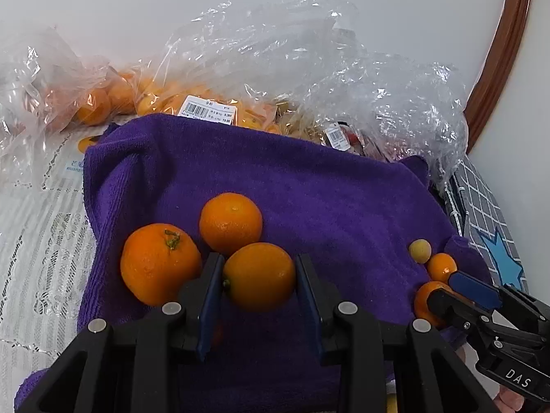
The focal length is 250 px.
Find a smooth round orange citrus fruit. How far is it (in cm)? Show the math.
Location: (259, 277)
Opposite edges: (258, 242), (261, 311)
Size in pixels = sqrt((261 - 258)^2 + (311 - 242)^2) = 69 px
Actual size ≈ 3.1 cm
Distance = focal length * actual size / size in pixels = 250 * 3.1 / 69 = 11.2 cm
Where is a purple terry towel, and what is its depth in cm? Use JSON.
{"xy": [304, 191], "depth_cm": 24.1}
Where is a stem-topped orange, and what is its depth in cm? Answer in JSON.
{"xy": [160, 263], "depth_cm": 10.6}
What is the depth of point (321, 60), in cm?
30.1
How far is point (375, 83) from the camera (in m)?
0.307
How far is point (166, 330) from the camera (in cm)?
6.5
